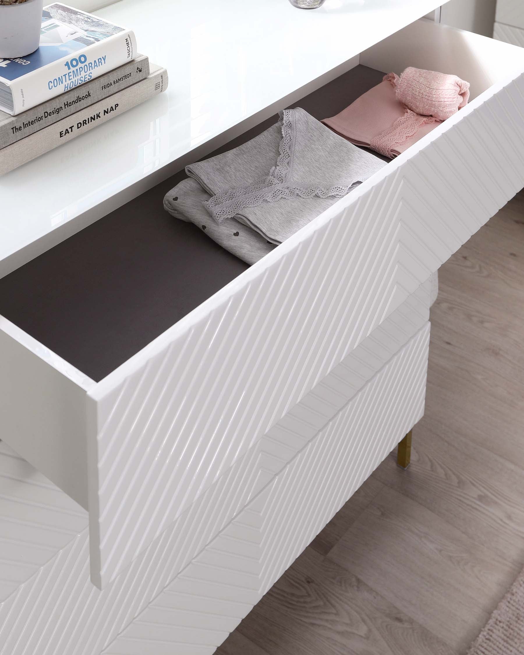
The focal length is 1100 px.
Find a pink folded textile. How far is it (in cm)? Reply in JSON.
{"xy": [401, 111], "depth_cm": 168.3}
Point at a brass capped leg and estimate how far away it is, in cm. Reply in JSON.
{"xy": [405, 451], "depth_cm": 195.4}
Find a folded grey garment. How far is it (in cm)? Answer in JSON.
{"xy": [283, 175], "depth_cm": 149.1}
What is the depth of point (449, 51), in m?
1.71
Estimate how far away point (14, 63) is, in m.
1.24
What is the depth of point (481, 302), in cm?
232.1
